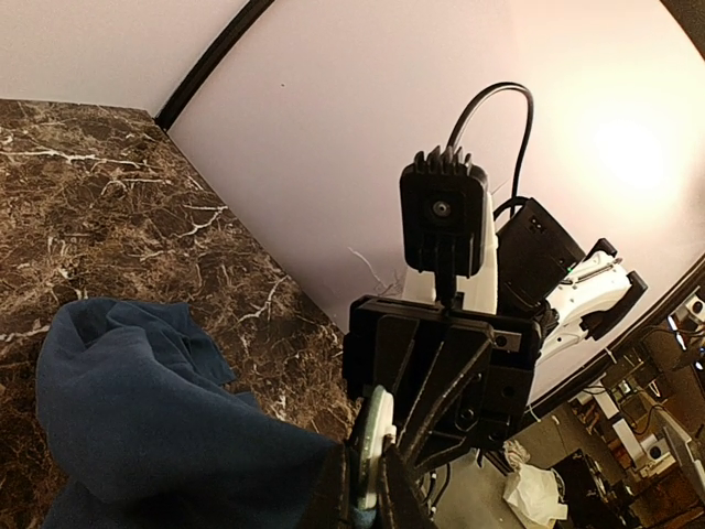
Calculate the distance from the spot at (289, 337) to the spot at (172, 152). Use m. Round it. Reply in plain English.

The estimated distance from the spot at (172, 152) to the spot at (289, 337) is 0.42 meters.

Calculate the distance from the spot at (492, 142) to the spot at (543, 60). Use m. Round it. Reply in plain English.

The estimated distance from the spot at (543, 60) to the spot at (492, 142) is 0.19 meters.

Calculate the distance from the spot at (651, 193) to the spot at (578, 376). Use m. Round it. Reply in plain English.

The estimated distance from the spot at (578, 376) to the spot at (651, 193) is 0.39 meters.

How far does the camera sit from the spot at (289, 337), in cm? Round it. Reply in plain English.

From the viewpoint of this photo, the spot at (289, 337) is 56 centimeters away.

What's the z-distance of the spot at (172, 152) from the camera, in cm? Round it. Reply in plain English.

The spot at (172, 152) sits 65 centimeters from the camera.

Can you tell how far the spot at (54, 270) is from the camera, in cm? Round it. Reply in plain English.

The spot at (54, 270) has a depth from the camera of 31 centimeters.

